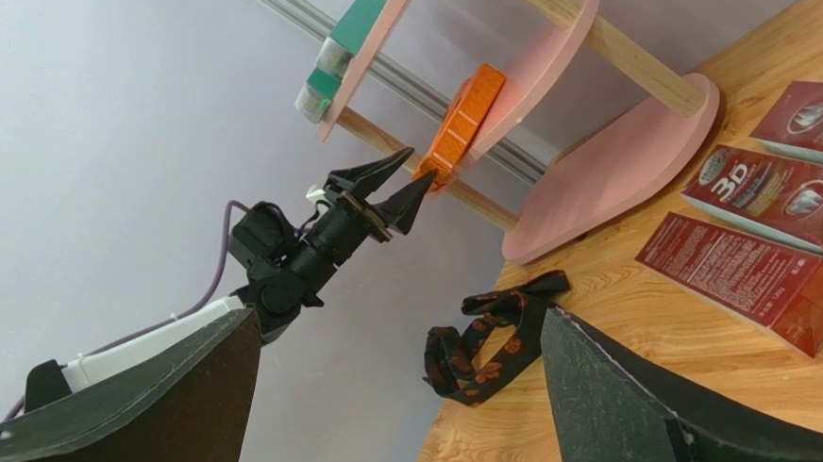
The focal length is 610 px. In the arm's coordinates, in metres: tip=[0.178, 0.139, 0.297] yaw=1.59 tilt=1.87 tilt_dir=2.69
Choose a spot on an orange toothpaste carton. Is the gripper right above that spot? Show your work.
Orange toothpaste carton: at (774, 284)
Spot straight below the gripper: below the image
Gap right in the image ≈ 0.066 m
Gap up in the image ≈ 0.237 m
Image right, in the arm's axes = (cos(yaw), sin(yaw)) = (cos(1.59), sin(1.59)) = (-0.019, 1.000)
Image up, in the arm's axes = (-sin(yaw), cos(yaw)) = (-1.000, -0.019)
Move = gap right · image right + gap up · image up = 0.066 · (-0.019, 1.000) + 0.237 · (-1.000, -0.019) = (-0.238, 0.061) m
New position = tip + move = (0.178, 0.139) + (-0.238, 0.061) = (-0.060, 0.200) m
Length of the move = √((-0.238)² + 0.061²) = 0.246 m
Lined up (within 0.02 m)? 0.246 ≥ 0.02, so no
